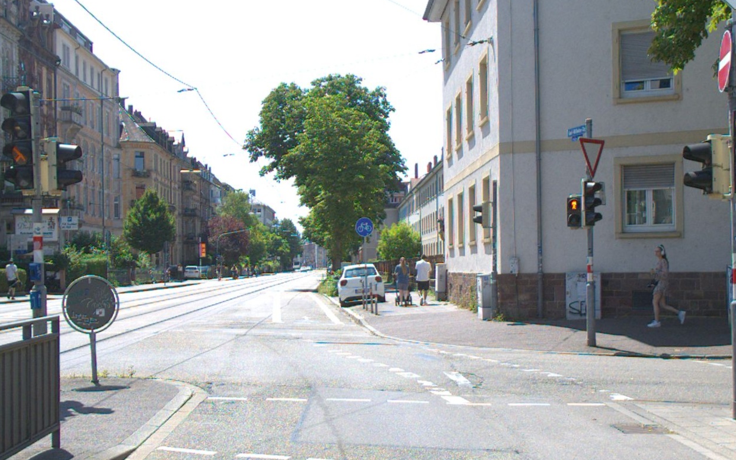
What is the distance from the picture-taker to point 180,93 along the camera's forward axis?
24.2m

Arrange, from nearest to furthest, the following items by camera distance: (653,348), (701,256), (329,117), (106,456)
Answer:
(106,456) < (653,348) < (701,256) < (329,117)

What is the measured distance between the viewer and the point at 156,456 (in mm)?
7580

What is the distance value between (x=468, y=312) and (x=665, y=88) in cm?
807

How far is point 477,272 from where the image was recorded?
27.1m

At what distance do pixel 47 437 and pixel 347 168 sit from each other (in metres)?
46.1

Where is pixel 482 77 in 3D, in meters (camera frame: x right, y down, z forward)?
(3.10, -3.92, 26.17)

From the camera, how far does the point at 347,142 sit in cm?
5269

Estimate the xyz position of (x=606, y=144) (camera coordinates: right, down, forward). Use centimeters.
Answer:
(560, -192, 2273)

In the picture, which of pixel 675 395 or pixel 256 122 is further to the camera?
pixel 256 122

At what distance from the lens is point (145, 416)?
945 cm

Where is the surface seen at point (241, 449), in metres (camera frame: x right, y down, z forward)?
(-1.08, 1.78, 8.08)

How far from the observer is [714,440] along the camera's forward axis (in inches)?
344

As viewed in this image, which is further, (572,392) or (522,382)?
(522,382)

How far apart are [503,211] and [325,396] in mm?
13034

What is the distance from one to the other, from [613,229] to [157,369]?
1259cm

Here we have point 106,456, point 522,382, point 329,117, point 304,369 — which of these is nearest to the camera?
point 106,456

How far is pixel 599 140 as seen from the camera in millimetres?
22758

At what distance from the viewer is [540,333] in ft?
66.8

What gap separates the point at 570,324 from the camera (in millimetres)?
21453

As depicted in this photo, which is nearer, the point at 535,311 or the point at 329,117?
the point at 535,311

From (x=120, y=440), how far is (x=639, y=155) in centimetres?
1693

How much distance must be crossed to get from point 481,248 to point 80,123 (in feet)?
195
